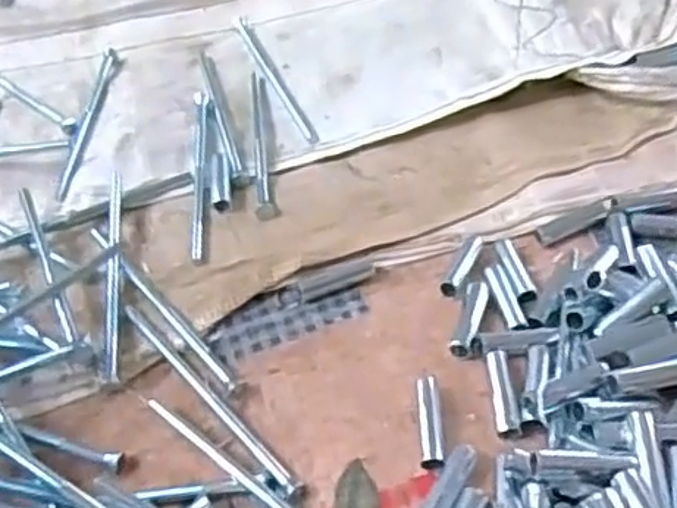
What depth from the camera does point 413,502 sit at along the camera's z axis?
0.368 metres

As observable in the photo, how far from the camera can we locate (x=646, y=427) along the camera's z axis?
0.355 m

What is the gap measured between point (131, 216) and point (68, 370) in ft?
0.347

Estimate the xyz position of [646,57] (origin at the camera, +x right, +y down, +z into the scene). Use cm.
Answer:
(21.1, -13.4, 56.4)

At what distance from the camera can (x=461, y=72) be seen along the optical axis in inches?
22.39

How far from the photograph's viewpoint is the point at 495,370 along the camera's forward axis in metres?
0.407

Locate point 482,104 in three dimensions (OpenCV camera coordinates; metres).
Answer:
(0.095, -0.099, 0.549)

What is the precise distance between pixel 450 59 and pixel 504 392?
27.6 cm

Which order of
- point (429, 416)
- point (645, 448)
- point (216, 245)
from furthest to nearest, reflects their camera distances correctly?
point (216, 245)
point (429, 416)
point (645, 448)

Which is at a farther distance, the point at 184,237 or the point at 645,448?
the point at 184,237

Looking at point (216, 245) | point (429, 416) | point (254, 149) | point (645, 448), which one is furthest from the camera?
point (254, 149)

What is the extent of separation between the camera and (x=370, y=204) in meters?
0.499

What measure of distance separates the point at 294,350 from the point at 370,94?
217mm

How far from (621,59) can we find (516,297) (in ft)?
0.769

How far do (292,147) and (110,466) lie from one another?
0.235 m

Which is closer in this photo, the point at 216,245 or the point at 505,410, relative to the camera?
the point at 505,410

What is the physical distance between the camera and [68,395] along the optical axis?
42.0 centimetres

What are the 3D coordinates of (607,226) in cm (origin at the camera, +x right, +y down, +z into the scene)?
(15.2, -1.6, 47.2)

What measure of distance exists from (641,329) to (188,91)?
33.5 centimetres

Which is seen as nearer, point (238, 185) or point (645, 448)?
point (645, 448)

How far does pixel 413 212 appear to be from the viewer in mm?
494

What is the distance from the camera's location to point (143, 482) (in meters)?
0.387

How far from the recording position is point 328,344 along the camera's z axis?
0.431 metres
